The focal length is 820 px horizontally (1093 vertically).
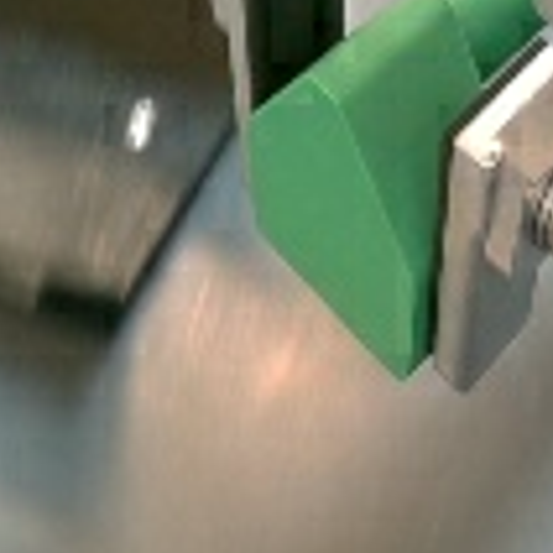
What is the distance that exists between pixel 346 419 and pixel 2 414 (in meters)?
0.098

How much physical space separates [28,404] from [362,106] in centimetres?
15.0

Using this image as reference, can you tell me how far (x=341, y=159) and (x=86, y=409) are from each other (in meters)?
0.133

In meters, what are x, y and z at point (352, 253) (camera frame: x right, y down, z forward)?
(0.012, -0.003, 0.131)

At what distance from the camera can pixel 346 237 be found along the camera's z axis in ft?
0.428

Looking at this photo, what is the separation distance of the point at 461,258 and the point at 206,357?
0.434 feet

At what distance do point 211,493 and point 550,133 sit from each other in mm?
134

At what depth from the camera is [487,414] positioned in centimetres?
21.9

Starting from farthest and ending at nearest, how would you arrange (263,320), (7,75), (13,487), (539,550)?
(7,75), (263,320), (13,487), (539,550)

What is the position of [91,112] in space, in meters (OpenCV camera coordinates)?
(-0.063, -0.042, 0.291)

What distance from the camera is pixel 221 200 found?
27.3cm

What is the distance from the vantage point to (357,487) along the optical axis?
0.691 ft

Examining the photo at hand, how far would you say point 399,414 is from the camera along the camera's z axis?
222mm

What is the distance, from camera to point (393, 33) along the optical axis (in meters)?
0.123

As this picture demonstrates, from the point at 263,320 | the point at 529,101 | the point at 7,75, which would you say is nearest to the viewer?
the point at 529,101

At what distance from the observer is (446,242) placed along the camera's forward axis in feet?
0.390

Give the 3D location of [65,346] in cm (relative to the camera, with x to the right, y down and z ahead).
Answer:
(-6.2, 1.6, 24.6)

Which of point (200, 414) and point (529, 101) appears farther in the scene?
point (200, 414)

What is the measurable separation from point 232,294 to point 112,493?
6.0cm

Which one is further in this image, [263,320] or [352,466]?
[263,320]

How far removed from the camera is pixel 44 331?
0.250 meters

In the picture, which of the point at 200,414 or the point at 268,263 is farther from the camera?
the point at 268,263

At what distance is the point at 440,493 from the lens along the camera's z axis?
0.681 feet
